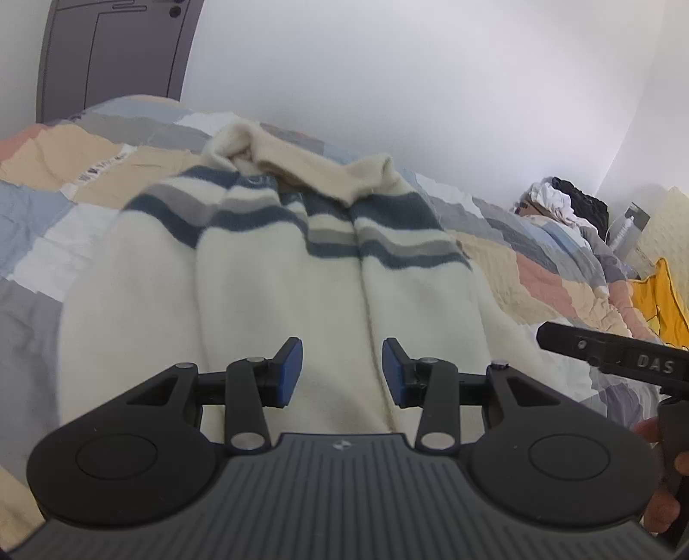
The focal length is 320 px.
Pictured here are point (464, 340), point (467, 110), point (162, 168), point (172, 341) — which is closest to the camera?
point (172, 341)

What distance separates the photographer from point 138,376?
7.15 inches

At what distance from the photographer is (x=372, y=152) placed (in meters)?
1.25

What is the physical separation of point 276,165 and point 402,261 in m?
0.21

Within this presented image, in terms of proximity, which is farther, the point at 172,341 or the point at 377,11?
the point at 377,11

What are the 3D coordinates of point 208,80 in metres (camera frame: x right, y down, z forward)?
(-0.537, -0.751, 1.026)

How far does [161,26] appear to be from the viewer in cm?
84.2

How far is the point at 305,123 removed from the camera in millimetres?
1168

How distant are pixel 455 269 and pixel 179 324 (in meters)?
0.33

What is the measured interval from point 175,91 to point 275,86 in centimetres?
42.2

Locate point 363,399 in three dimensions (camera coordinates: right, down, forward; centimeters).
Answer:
(1.3, 9.8, 23.5)

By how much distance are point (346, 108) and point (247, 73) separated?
415mm

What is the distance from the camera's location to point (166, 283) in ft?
0.79

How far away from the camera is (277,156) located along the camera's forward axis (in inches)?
16.59

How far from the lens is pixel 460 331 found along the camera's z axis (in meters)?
0.33

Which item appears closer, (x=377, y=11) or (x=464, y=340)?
(x=464, y=340)

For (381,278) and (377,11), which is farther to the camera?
(377,11)

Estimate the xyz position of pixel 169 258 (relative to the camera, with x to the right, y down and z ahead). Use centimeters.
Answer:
(-15.8, -1.2, 26.0)

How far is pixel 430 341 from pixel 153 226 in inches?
11.37

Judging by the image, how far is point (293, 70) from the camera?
3.402 ft

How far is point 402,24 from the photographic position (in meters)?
0.94

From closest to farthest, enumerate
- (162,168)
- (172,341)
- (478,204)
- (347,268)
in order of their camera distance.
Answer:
(172,341), (347,268), (162,168), (478,204)

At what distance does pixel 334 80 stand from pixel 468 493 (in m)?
1.28
